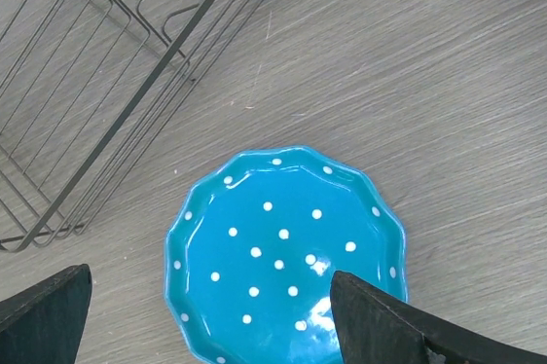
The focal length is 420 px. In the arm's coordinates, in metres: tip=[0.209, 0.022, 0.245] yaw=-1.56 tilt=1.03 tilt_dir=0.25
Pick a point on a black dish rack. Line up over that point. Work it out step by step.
Black dish rack: pixel (62, 75)
Where the gripper would land: (304, 275)
Offset right in the picture ≈ -0.271 m
Offset up in the picture ≈ 0.223 m
Picture right, in the arm's axes = (cos(yaw), sin(yaw)) = (cos(-1.56), sin(-1.56)) = (0.011, -1.000)
Picture up, in the arm's axes = (-sin(yaw), cos(yaw)) = (1.000, 0.011)
Move = offset right · picture right + offset up · picture up = -0.271 · (0.011, -1.000) + 0.223 · (1.000, 0.011) = (0.220, 0.273) m
Target = tip + move = (0.209, 0.022) + (0.220, 0.273) = (0.429, 0.295) m
Distance to move = √(0.220² + 0.273²) = 0.351 m
Lined up before moving (within 0.02 m)? 0.351 ≥ 0.02, so no
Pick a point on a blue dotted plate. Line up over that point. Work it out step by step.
Blue dotted plate: pixel (286, 219)
Where the gripper would land: (304, 275)
Offset right in the picture ≈ -0.014 m
Offset up in the picture ≈ 0.045 m
Picture right, in the arm's axes = (cos(yaw), sin(yaw)) = (cos(-1.56), sin(-1.56)) = (0.011, -1.000)
Picture up, in the arm's axes = (-sin(yaw), cos(yaw)) = (1.000, 0.011)
Move = offset right · picture right + offset up · picture up = -0.014 · (0.011, -1.000) + 0.045 · (1.000, 0.011) = (0.045, 0.014) m
Target = tip + move = (0.209, 0.022) + (0.045, 0.014) = (0.254, 0.036) m
Distance to move = √(0.045² + 0.014²) = 0.047 m
Lined up before moving (within 0.02 m)? 0.047 ≥ 0.02, so no
